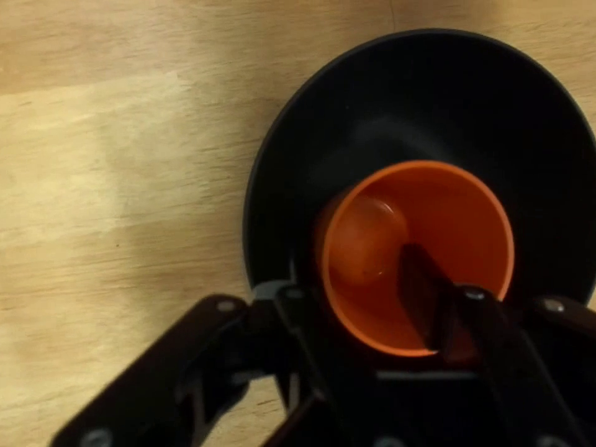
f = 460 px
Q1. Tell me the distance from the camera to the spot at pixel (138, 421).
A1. 8.0 cm

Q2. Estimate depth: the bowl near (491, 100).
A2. 23.0 cm

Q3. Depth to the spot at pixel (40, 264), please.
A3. 24.4 cm

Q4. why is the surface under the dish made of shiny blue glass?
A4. it isn't blue glass, it's a light surface with a wood grain.

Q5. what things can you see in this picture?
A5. there's an orange cup, a round black dish, a light wooden surface and some dark gripper parts.

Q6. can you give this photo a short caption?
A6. gripper reaching into an orange cup

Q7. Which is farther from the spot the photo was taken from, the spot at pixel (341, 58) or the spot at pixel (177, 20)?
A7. the spot at pixel (177, 20)

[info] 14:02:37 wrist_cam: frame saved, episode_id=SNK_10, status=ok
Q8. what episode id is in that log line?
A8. the episode id is SNK_10.

